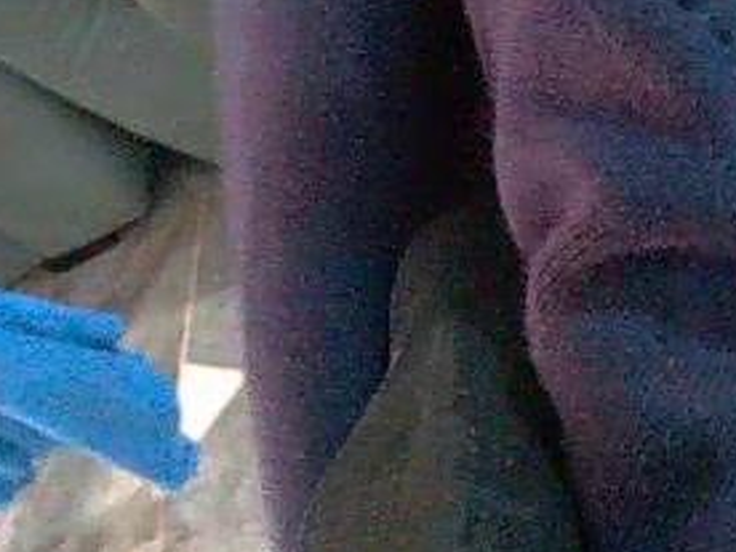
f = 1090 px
**Depth comparison between pixel (46, 550) and pixel (628, 134): which is farther?**
Pixel (46, 550)

**Distance between pixel (46, 550) and pixel (60, 89) please
Answer in inches.**
Roughly 19 inches

**Estimate depth: pixel (433, 233). Answer in inches.**
Roughly 3 inches

**is pixel (508, 33) further away than 1 inch from cam
(yes/no)**
Yes

**Identify the one closer to the camera: pixel (60, 89) or pixel (558, 102).**
Pixel (558, 102)

**is the camera less than 3 inches away from pixel (446, 353)
(yes/no)**
Yes

**Pixel (433, 233) is how far from pixel (558, 102), in inches?**
Roughly 1 inch

